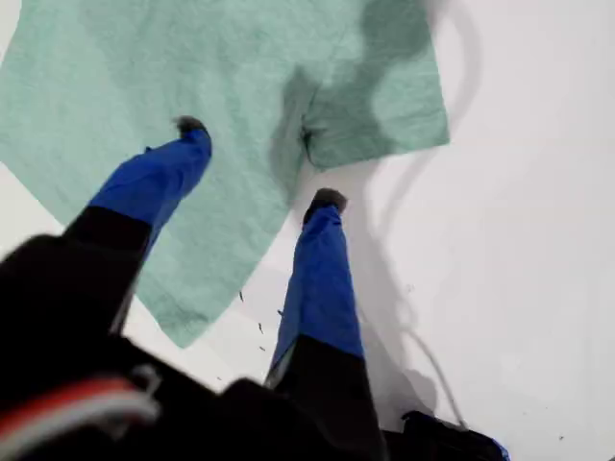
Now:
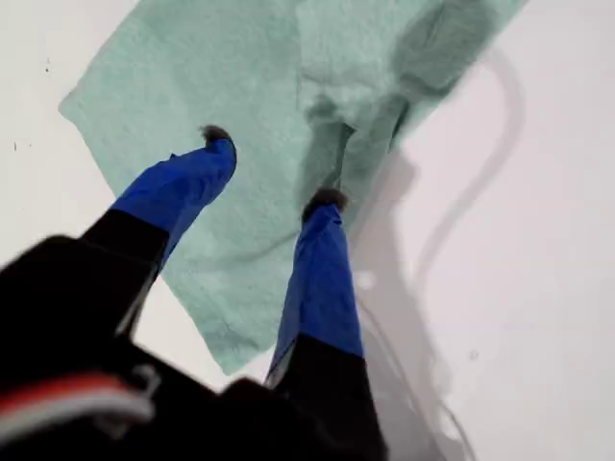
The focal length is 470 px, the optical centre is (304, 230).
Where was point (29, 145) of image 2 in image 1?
out of view
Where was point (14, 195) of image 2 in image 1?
out of view
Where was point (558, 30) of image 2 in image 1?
out of view
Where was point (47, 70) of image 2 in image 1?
out of view
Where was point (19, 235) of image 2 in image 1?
out of view
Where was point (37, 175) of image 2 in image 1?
out of view
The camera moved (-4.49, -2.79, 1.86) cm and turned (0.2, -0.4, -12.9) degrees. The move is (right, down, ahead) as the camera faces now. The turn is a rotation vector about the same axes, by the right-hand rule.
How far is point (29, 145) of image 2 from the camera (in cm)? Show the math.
Same point in image 1: out of view, so can't triangulate
Depth ≈ 43.3 cm
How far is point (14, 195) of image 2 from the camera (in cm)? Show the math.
Same point in image 1: out of view, so can't triangulate
Depth ≈ 45.0 cm
